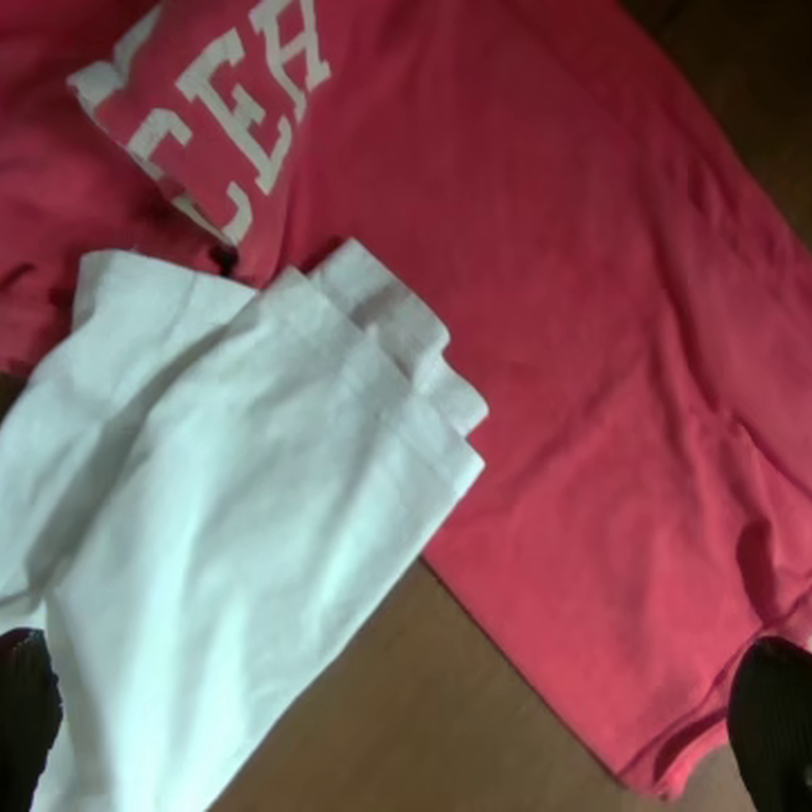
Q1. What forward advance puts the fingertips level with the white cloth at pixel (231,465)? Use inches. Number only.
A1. 7.6

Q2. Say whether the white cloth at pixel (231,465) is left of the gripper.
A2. Yes

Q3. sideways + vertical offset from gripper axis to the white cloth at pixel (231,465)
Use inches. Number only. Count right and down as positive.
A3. [-2.7, 3.1]

